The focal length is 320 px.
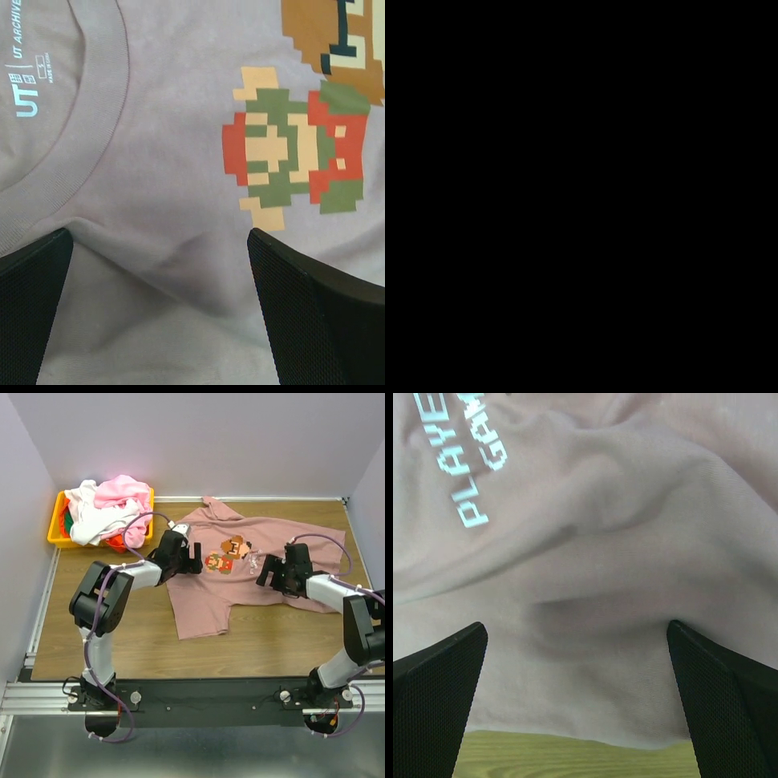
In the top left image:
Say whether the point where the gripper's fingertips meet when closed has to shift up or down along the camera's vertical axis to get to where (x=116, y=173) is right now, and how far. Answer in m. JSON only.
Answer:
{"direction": "up", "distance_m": 0.030}

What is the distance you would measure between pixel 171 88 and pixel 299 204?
102 millimetres

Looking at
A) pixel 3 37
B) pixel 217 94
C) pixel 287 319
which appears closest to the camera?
pixel 287 319

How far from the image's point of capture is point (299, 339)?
93 mm

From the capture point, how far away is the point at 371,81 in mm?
214

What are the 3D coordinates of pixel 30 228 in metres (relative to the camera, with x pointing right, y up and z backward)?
(-0.074, -0.016, -0.137)

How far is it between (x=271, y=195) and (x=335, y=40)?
0.109 meters

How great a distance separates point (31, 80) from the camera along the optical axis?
0.471 ft

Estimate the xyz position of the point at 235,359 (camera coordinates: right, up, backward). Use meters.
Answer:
(0.025, -0.096, -0.180)

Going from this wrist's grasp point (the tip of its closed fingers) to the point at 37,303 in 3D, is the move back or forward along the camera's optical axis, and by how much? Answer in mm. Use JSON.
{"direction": "back", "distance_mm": 39}

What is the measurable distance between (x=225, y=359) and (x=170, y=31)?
0.184 meters

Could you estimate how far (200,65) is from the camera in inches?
6.84

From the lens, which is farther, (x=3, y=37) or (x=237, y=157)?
(x=237, y=157)

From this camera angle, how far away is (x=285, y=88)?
19.2 cm

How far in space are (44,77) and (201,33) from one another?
87mm

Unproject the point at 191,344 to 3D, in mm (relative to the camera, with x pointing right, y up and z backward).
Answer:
(-1, -83, -170)

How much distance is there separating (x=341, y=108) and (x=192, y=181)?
0.110m

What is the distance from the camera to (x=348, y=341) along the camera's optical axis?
6.8cm

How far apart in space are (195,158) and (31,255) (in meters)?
0.097

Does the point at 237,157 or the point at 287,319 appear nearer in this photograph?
the point at 287,319

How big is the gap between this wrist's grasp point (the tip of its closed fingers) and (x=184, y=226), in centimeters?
2.2

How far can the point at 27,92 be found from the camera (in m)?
0.143

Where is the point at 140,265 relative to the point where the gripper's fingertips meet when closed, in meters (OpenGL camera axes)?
(-0.009, -0.016, -0.008)

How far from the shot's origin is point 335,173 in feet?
0.664

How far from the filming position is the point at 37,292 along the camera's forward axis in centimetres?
10.9

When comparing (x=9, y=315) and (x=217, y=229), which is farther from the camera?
(x=217, y=229)

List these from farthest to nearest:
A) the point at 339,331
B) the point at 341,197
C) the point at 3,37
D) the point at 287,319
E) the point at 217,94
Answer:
the point at 341,197, the point at 217,94, the point at 3,37, the point at 287,319, the point at 339,331
